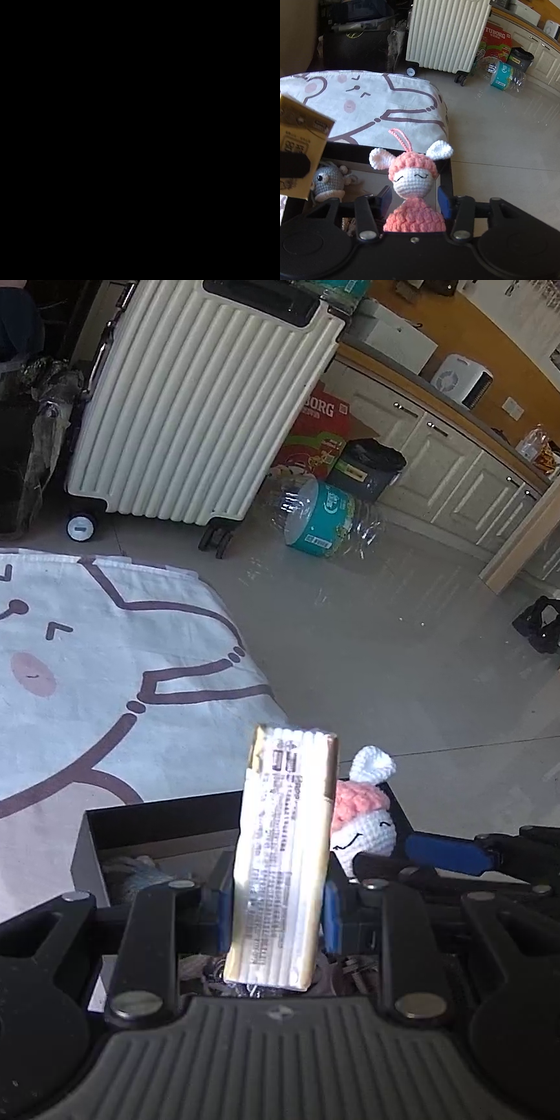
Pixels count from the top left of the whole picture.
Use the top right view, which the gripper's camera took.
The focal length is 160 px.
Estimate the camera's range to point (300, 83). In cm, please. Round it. It's roughly 38 centimetres from the lens.
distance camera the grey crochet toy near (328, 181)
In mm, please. 176 millimetres from the camera.
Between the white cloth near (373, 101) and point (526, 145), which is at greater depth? The more distant is point (526, 145).
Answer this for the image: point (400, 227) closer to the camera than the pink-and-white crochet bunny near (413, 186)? yes
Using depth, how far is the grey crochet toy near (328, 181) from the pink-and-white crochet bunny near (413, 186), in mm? I get 120 millimetres.
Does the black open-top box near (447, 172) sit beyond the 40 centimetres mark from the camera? no
